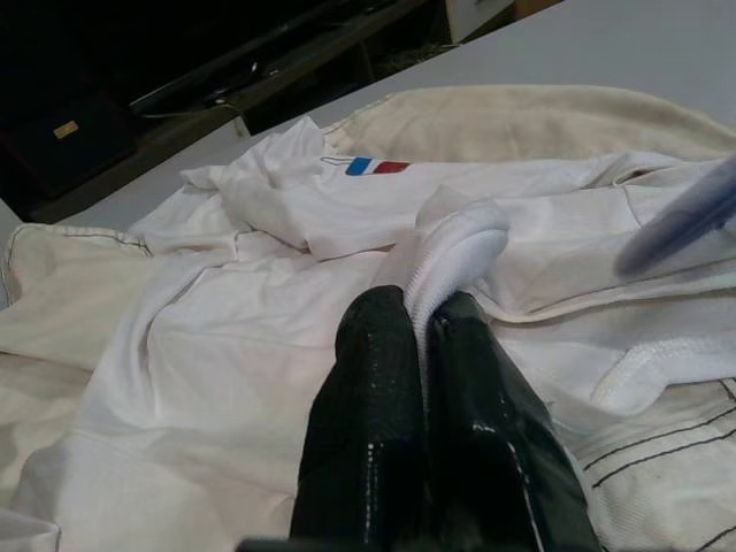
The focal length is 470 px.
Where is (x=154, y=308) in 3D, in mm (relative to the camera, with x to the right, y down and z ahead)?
(-123, 17, 260)

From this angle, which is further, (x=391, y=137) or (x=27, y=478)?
(x=391, y=137)

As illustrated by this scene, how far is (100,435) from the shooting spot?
0.189m

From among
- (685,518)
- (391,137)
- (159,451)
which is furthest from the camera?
(391,137)

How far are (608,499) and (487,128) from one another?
0.288 m

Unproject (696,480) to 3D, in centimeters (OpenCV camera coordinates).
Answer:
(9.3, 5.8, 13.5)

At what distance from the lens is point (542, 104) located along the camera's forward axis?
36.1 centimetres

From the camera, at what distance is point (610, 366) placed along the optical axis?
159mm

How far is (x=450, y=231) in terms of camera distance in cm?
9.1

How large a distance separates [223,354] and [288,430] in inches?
2.38

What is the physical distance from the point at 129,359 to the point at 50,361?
0.233 ft

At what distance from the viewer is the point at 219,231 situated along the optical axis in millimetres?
399

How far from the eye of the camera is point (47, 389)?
10.03 inches

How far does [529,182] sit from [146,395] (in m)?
0.236

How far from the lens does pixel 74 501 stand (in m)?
0.167

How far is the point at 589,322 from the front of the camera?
17.1cm

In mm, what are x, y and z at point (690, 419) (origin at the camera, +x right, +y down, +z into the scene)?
(100, 45, 147)

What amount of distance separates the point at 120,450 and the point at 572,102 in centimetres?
35.8

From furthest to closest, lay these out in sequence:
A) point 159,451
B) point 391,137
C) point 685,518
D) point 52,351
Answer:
1. point 391,137
2. point 52,351
3. point 159,451
4. point 685,518

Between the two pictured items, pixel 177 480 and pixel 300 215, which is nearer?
pixel 177 480

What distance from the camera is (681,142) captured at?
0.287 m

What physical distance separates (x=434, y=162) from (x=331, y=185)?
81mm

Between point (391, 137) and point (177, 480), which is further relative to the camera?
point (391, 137)
